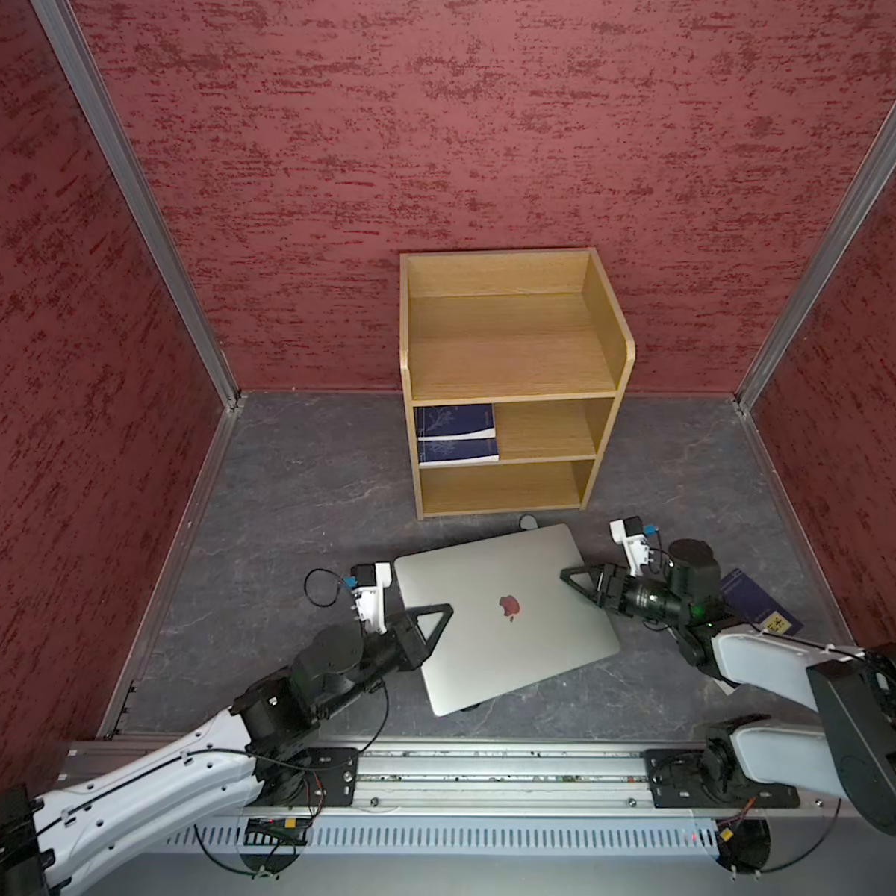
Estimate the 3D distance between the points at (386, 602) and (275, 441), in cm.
57.9
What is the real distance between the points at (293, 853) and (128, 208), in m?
1.00
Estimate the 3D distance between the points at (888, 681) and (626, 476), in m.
0.63
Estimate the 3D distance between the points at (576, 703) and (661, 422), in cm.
63.1
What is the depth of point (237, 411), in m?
1.23
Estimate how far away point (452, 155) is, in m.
0.86
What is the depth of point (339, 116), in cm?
81.6
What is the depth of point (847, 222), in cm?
92.7
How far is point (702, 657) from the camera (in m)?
0.67
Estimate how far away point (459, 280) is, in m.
0.91
